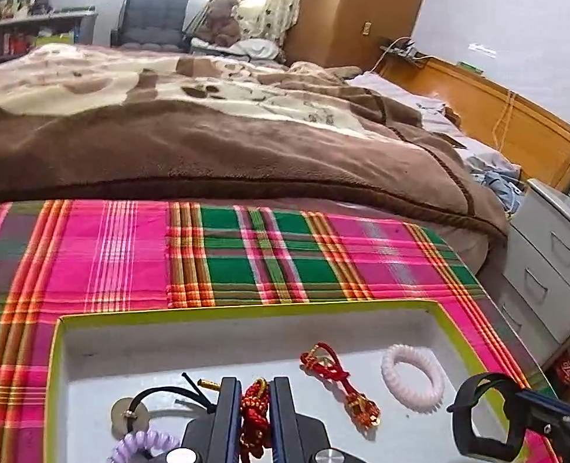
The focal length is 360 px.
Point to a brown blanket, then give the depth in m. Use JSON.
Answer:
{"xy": [168, 131], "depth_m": 0.668}

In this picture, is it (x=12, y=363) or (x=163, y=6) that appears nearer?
(x=12, y=363)

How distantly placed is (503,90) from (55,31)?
2.672m

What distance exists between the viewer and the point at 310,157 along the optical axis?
29.86 inches

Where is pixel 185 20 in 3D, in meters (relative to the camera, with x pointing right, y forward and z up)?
(-0.688, 2.296, 1.612)

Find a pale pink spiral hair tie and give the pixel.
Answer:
[413,378]

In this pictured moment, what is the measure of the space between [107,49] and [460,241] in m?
1.744

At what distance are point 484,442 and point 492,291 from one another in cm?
105.0

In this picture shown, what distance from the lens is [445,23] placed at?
5.906ft

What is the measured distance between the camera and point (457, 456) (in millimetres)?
192

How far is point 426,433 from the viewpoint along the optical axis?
0.669 ft

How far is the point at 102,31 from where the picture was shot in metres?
2.150

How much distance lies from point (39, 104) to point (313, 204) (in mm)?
621

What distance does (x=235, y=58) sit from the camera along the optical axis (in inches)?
90.90

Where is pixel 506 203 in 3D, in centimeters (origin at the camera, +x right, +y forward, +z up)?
(74.0, 104.8, 12.6)

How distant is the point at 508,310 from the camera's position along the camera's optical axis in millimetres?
974

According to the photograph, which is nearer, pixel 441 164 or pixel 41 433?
pixel 41 433

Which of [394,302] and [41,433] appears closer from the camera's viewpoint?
[41,433]

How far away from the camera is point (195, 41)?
2.217 metres
